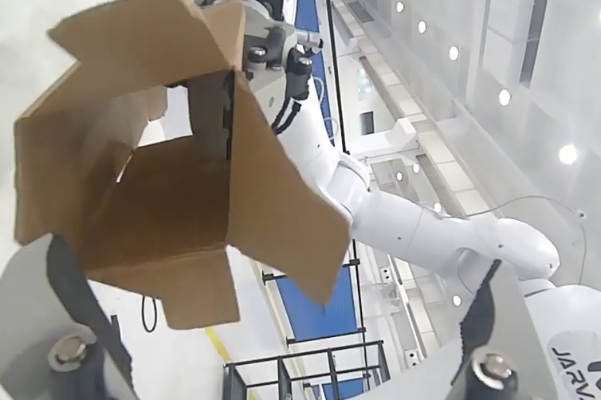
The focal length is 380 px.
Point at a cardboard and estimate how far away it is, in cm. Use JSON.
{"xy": [148, 219], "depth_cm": 19.5}
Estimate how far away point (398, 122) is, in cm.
621.0
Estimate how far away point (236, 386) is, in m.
2.743
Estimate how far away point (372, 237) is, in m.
0.587
